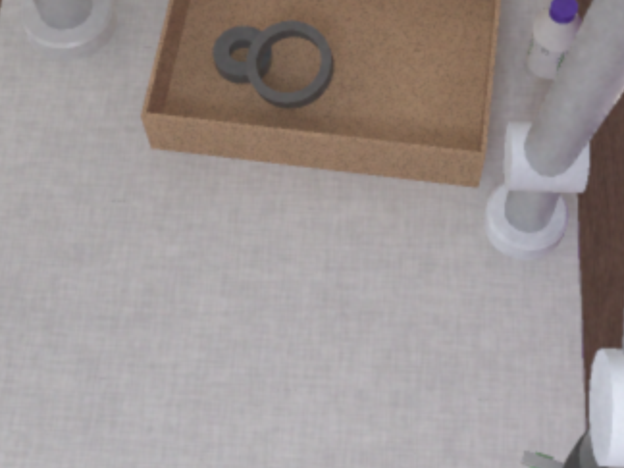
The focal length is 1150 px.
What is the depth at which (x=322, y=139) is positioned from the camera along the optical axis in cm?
125.0

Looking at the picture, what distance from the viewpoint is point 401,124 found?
1333 millimetres

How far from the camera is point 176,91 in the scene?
136.0 centimetres

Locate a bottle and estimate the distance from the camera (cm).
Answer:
[551,39], 127.3 cm

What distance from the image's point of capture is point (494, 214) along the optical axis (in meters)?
1.246

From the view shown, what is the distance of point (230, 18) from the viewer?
4.597 ft

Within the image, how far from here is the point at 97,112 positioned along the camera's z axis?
1.355 meters
